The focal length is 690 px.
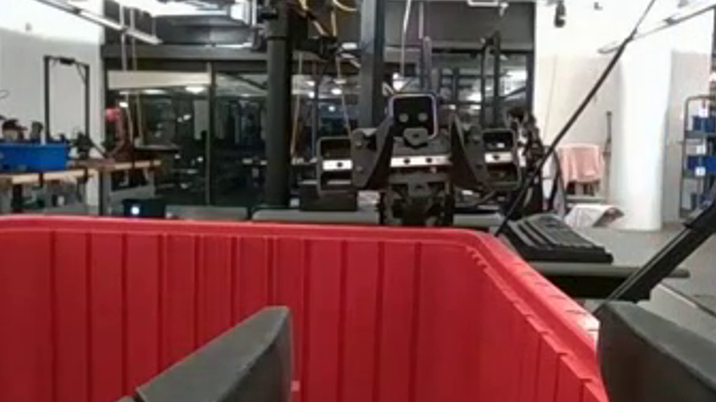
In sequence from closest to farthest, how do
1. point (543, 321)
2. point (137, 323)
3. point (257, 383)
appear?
1. point (257, 383)
2. point (543, 321)
3. point (137, 323)

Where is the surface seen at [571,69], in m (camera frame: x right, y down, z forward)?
(1.809, -1.109, 5.793)

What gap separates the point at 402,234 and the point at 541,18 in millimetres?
5615

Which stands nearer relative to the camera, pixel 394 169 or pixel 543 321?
pixel 543 321

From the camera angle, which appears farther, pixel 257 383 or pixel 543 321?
pixel 543 321

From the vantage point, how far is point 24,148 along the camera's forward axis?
459.8 cm

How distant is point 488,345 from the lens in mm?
481

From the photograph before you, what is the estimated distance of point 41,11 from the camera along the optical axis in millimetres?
5511

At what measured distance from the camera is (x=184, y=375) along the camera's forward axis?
0.257 feet

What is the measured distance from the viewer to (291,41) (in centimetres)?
130.9

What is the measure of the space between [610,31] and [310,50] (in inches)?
195.71

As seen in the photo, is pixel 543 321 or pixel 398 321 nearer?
pixel 543 321

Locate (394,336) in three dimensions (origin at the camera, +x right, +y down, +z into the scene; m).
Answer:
(0.032, 0.119, 0.604)

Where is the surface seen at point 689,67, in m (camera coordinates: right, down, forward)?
(2.784, -1.120, 5.709)

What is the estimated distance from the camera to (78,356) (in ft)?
1.98

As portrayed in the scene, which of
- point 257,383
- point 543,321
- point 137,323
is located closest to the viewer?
point 257,383

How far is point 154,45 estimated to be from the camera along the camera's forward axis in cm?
582.8

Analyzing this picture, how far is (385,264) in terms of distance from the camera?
600 millimetres

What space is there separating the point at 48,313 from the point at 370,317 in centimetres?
27.8

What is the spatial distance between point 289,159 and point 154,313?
74.4cm

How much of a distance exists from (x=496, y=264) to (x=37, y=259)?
0.39m

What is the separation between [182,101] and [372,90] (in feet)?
16.09

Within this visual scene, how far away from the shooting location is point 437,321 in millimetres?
596
